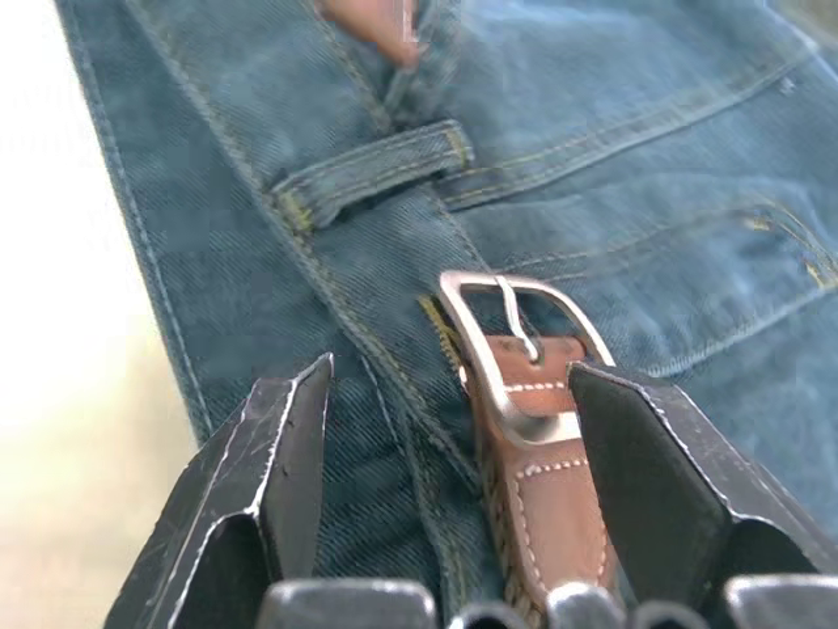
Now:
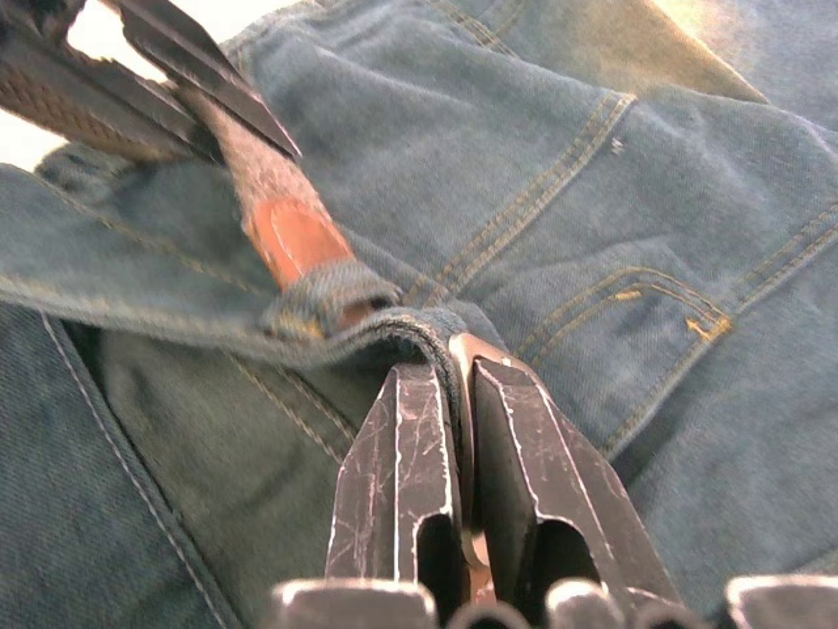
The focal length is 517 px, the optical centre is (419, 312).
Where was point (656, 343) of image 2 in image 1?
[775, 274]
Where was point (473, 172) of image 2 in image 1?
[643, 61]
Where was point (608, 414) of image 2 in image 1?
[725, 312]
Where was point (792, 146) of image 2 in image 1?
out of view
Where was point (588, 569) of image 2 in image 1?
on the gripper
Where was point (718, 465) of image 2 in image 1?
[803, 395]
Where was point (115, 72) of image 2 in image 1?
out of view
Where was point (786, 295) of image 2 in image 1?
out of view
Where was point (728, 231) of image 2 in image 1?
out of view
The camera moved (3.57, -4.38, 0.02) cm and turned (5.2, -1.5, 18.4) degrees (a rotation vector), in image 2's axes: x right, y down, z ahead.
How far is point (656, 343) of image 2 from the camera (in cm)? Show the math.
Same point in image 1: (775, 274)
Lens distortion: small
Corrected for the turn = (775, 274) rotated by (-5.2, 1.5, -18.4) degrees = (767, 207)
Disparity in y = 207 − 343 = -136 px
Pixels from centre = 207 − 312 = -105 px
Depth = (focal length × move down − pixels from centre × move ahead) / disparity = (517 × (-4.38) − (-105) × 0.02) / (-136) = (-2264.46 − (-2.1)) / (-136) = -2262.36 / (-136) = 16.6 cm
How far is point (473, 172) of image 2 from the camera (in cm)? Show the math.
Same point in image 1: (643, 61)
Lens distortion: small
Corrected for the turn = (643, 61) rotated by (-5.2, 1.5, -18.4) degrees = (568, 57)
Disparity in y = 57 − 172 = -115 px
Pixels from centre = 57 − 312 = -255 px
Depth = (focal length × move down − pixels from centre × move ahead) / disparity = (517 × (-4.38) − (-255) × 0.02) / (-115) = (-2264.46 − (-5.1)) / (-115) = -2259.36 / (-115) = 19.6 cm
